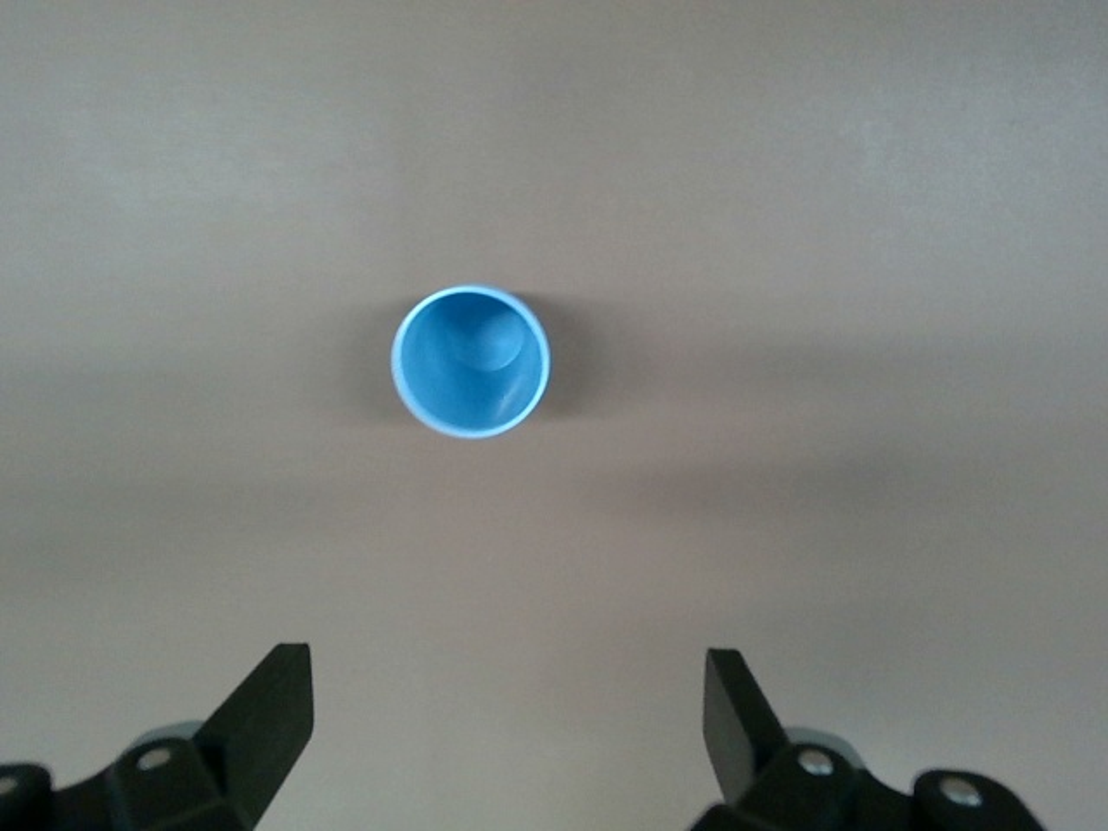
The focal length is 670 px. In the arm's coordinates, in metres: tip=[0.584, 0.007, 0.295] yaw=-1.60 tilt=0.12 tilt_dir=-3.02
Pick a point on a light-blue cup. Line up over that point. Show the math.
Light-blue cup: pixel (471, 350)
Spot straight below the gripper: (529, 403)
Error right in the picture ≈ -0.038 m
Error up in the picture ≈ 0.036 m
Picture right, in the arm's axes = (cos(yaw), sin(yaw)) = (cos(-1.60), sin(-1.60)) = (-0.029, -1.000)
Picture up, in the arm's axes = (-sin(yaw), cos(yaw)) = (1.000, -0.029)
Move = error right * picture right + error up * picture up = -0.038 * (-0.029, -1.000) + 0.036 * (1.000, -0.029) = (0.037, 0.037) m
New position = tip + move = (0.584, 0.007) + (0.037, 0.037) = (0.621, 0.044) m
Distance to move = sqrt(0.037^2 + 0.037^2) = 0.052 m
Lined up before moving (within 0.02 m)? 0.052 >= 0.02, so no
